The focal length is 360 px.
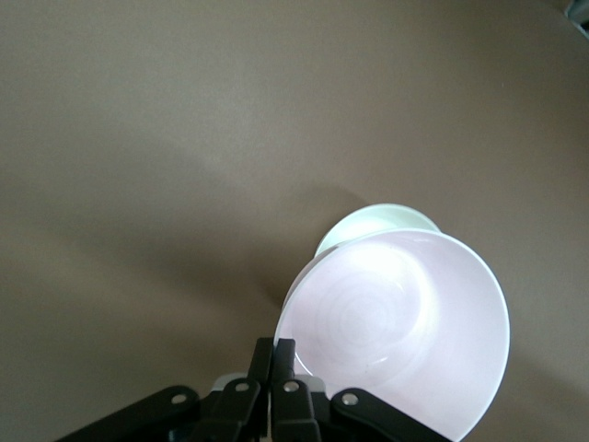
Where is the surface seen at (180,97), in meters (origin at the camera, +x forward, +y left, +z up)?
(0.278, 0.091, 0.100)

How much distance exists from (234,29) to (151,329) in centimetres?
25.1

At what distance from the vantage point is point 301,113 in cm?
29.4

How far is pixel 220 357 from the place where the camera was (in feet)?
1.003

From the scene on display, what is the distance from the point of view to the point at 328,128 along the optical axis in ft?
0.981

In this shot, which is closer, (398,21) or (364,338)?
(364,338)

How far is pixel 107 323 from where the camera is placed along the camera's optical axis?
11.34 inches

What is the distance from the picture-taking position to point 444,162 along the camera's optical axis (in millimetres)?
318

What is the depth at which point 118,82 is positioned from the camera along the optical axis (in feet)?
0.887

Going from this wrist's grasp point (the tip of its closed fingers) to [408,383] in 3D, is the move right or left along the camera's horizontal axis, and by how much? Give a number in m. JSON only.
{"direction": "right", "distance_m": 0.071}

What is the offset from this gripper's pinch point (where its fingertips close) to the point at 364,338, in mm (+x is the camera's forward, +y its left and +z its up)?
(43, -50, -4)

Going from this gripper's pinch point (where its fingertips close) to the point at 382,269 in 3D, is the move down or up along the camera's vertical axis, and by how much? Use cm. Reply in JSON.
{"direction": "up", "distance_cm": 3.7}

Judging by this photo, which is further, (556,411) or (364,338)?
(556,411)

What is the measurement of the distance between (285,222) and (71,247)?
0.559 feet

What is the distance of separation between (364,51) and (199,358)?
0.295 meters

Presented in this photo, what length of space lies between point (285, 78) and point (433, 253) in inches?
7.48

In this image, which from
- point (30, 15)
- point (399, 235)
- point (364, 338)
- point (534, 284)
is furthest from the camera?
point (534, 284)

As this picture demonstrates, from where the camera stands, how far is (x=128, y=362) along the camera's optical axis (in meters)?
0.294

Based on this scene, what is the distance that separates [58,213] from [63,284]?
5.6 cm

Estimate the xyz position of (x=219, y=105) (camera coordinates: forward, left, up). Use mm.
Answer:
(284, 62, 95)

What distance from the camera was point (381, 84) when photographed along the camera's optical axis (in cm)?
30.2

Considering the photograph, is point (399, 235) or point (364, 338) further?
point (364, 338)

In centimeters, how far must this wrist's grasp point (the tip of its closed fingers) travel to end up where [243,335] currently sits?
15.1

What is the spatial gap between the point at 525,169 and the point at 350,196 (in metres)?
0.173

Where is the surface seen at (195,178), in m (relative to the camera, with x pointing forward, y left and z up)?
(0.287, 0.082, 0.038)

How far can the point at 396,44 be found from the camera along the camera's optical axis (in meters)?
0.300

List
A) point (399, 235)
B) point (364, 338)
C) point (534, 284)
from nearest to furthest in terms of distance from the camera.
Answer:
point (399, 235) → point (364, 338) → point (534, 284)
